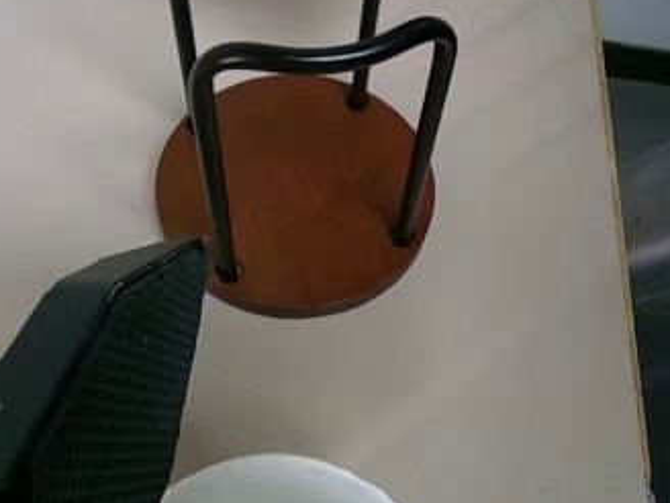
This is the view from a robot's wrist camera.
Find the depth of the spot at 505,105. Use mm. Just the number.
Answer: 334
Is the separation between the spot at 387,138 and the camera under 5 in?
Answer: no
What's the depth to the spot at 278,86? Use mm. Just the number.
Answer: 324
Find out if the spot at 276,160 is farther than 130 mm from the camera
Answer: yes
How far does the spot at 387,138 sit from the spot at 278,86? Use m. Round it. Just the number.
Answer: 0.05
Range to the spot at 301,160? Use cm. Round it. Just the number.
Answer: 31
